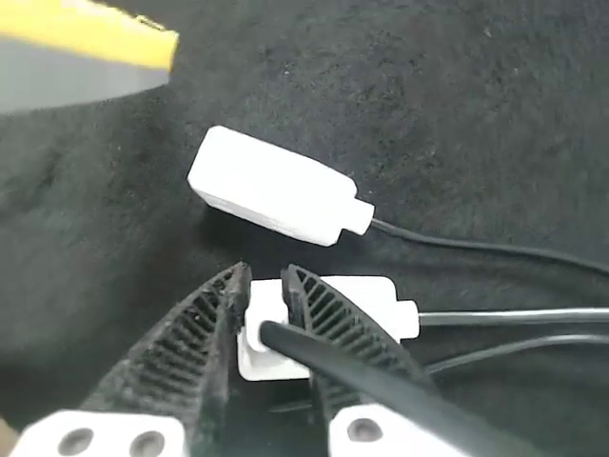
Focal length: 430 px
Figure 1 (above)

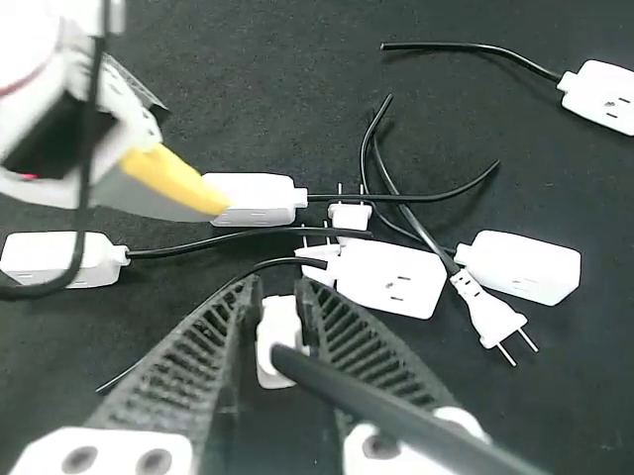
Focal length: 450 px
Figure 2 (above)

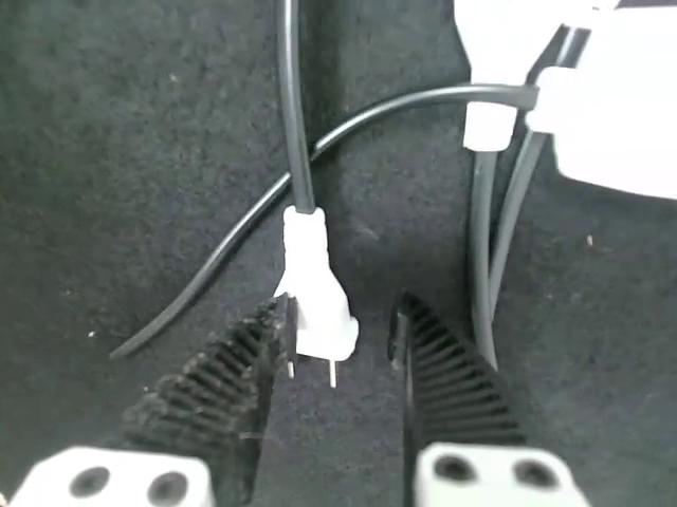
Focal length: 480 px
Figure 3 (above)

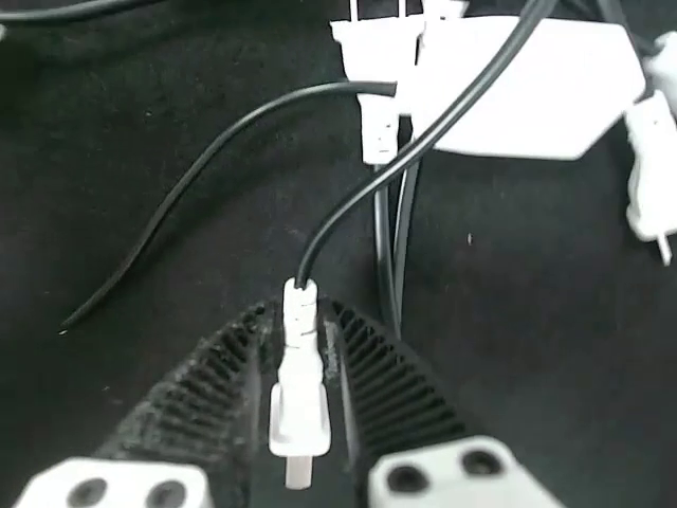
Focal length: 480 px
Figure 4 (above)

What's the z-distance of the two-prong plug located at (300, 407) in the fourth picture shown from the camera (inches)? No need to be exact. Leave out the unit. 5
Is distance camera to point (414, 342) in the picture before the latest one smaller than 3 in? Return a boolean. False
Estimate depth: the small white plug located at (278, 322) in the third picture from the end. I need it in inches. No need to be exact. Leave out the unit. 5
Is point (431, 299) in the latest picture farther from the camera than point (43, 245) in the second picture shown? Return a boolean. False
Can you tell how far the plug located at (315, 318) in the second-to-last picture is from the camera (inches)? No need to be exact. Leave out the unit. 5
